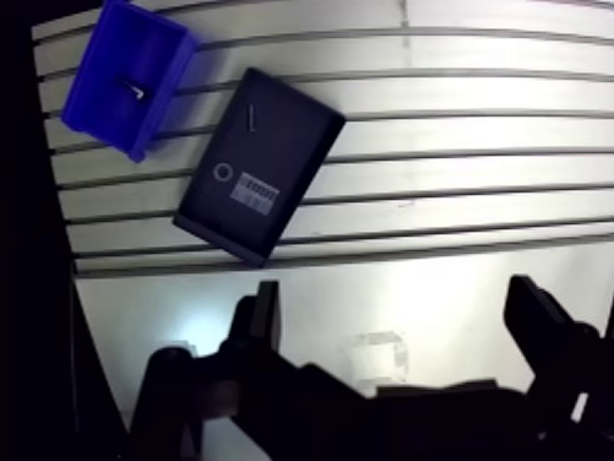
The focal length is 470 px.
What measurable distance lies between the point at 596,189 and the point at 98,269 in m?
0.71

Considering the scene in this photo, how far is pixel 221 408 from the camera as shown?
4.98 inches

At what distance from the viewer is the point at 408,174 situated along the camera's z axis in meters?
0.56

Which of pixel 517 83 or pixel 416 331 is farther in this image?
pixel 416 331

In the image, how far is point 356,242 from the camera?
0.60 meters

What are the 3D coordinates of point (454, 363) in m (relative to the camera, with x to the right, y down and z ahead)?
(0.215, 0.195, 0.647)

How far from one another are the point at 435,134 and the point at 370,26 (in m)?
0.15

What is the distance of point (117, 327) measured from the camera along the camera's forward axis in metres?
0.63

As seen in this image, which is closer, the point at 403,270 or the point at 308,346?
the point at 403,270

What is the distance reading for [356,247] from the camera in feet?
1.96

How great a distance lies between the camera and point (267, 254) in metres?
0.57

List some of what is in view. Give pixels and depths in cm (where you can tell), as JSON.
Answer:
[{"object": "black tray", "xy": [260, 166], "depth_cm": 55.6}, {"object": "small dark screw", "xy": [251, 120], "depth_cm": 53.5}, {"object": "ring", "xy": [221, 173]}, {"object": "blue bin", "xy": [126, 76], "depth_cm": 52.2}]

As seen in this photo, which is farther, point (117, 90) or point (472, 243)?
point (472, 243)

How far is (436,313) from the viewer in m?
0.62

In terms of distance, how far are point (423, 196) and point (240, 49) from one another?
0.28m

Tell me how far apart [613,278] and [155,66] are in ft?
2.29

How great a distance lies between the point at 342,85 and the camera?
52.7cm

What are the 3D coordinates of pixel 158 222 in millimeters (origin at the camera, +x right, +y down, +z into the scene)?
(-192, -11, 589)
